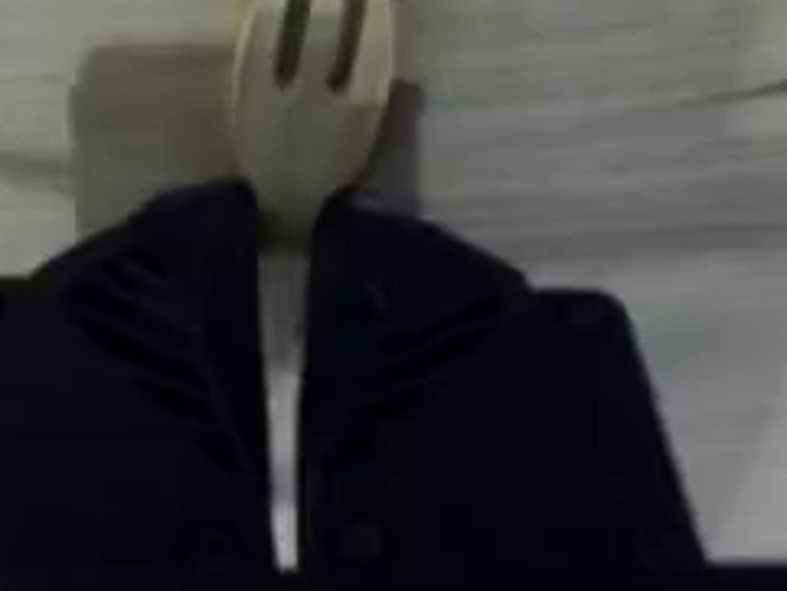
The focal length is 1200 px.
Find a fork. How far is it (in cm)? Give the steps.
Pixel: (311, 83)
Edge pixels: (230, 92), (385, 114)
Apparent size = √((385 - 230)² + (114 - 92)²) = 157 px
Actual size ≈ 2.7 cm
Depth = focal length · actual size / apparent size = 1200 · 2.7 / 157 = 20.6 cm
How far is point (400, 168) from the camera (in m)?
0.21
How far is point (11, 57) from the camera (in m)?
0.19
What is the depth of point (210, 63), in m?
0.20
